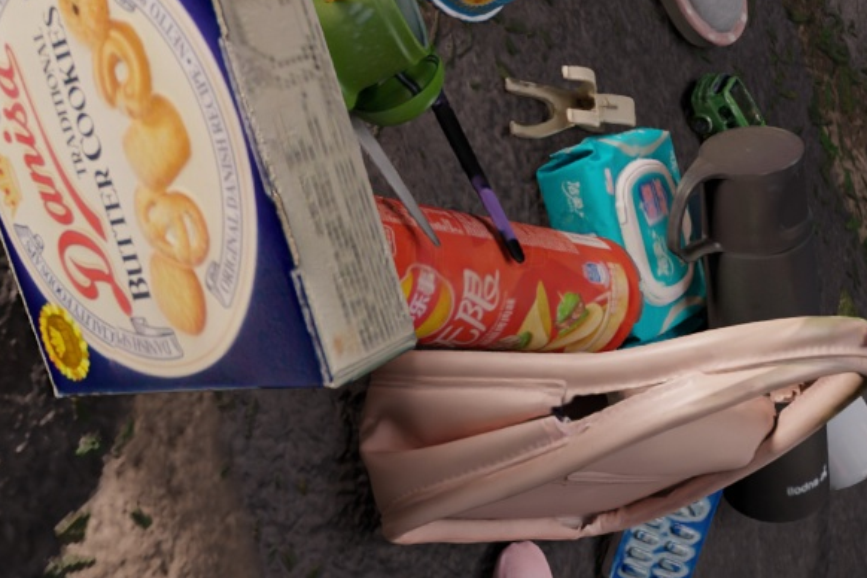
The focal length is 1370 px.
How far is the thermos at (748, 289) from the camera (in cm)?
81.5
